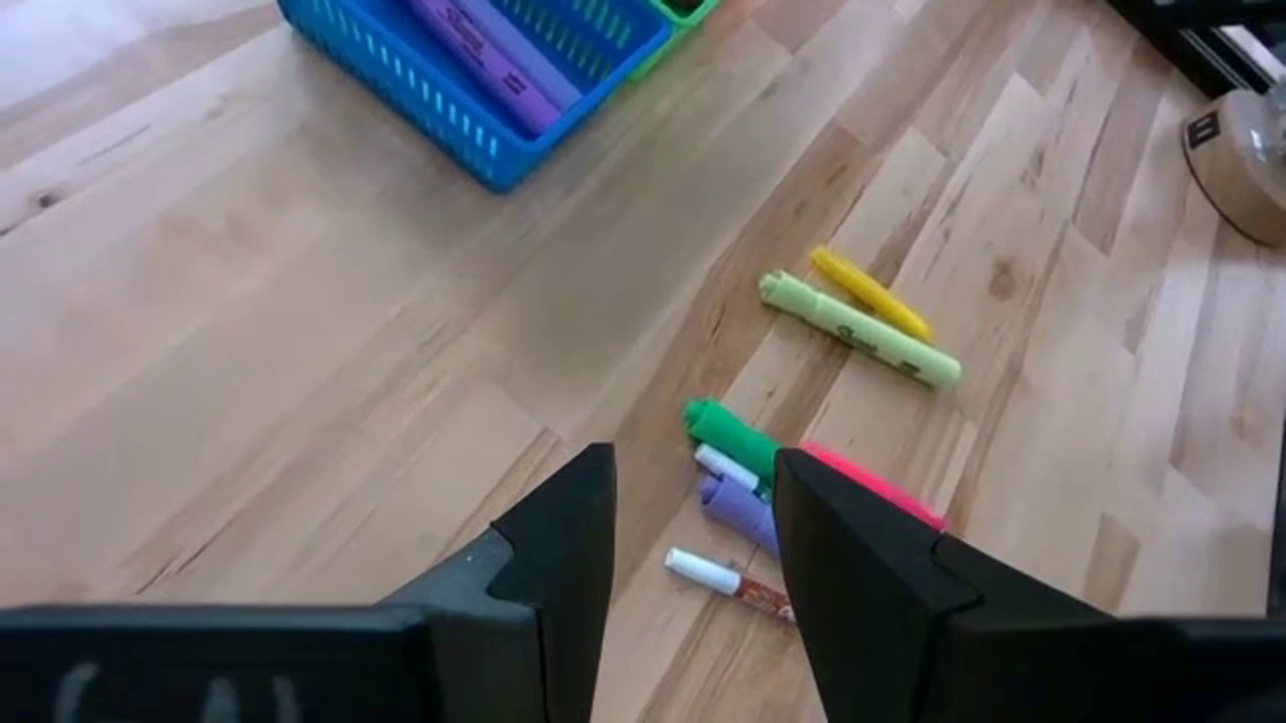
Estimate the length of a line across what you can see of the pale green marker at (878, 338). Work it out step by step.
Actual size ≈ 12.0 cm
Edges: (763, 281), (957, 378)
Size in the image = √((957 - 763)² + (378 - 281)²) = 217 px
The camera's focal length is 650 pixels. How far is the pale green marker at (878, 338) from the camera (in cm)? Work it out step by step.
Depth = focal length × actual size / size in the image = 650 × 12.0 / 217 = 35.9 cm
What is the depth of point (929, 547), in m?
0.072
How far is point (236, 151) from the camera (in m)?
0.269
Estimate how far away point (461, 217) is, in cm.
29.6
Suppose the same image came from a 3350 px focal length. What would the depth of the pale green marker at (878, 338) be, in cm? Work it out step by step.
Depth = focal length × actual size / size in the image = 3350 × 12.0 / 217 = 185.3 cm
